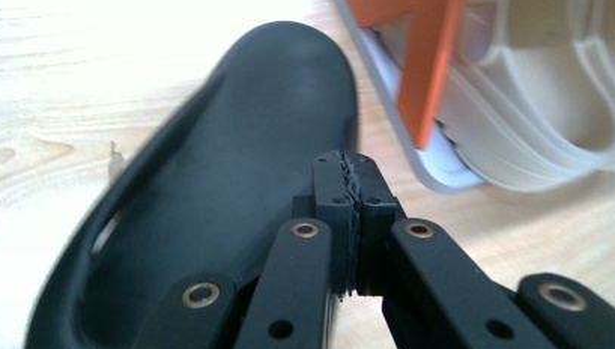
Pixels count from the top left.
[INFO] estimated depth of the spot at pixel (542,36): 22 centimeters
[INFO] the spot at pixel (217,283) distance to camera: 6 centimeters
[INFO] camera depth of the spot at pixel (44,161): 17 centimeters
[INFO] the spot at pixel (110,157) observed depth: 18 centimeters
